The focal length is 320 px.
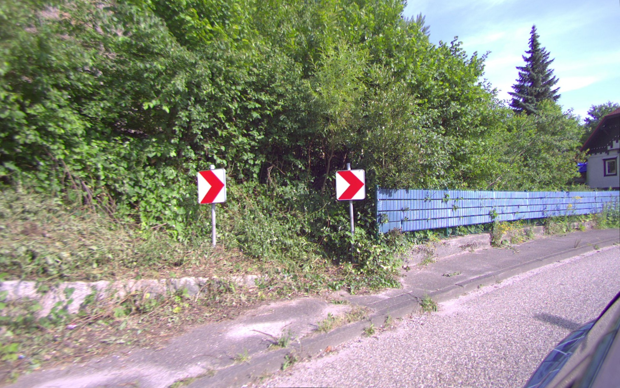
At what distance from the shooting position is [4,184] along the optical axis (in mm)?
4088

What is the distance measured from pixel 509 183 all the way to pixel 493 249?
6.51m

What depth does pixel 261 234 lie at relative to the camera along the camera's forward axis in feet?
18.1

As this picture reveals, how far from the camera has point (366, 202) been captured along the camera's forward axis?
19.7 feet

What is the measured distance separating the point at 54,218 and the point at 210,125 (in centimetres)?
297

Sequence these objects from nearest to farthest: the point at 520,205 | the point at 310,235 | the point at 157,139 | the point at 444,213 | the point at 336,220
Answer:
the point at 157,139 < the point at 336,220 < the point at 310,235 < the point at 444,213 < the point at 520,205

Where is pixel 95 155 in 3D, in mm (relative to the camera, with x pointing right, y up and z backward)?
(-2959, 467, -4505)

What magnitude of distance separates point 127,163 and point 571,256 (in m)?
8.97

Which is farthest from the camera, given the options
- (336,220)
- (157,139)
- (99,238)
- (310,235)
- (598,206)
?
(598,206)

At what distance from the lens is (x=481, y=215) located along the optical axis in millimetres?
7888

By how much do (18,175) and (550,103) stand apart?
30.9 meters

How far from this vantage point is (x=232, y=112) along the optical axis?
5650 mm

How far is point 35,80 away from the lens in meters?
3.59

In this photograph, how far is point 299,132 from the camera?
243 inches

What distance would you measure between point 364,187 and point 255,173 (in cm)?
258

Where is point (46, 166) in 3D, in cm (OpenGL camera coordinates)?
(-317, 28, -392)

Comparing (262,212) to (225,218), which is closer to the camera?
(225,218)

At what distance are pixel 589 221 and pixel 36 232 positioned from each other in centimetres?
1496

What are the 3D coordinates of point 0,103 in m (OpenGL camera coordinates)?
(-3.36, 0.91, -3.52)

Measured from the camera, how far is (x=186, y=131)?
21.6 ft

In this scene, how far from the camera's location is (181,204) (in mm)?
5507

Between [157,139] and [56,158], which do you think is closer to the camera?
[56,158]

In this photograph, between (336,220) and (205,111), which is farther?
(336,220)
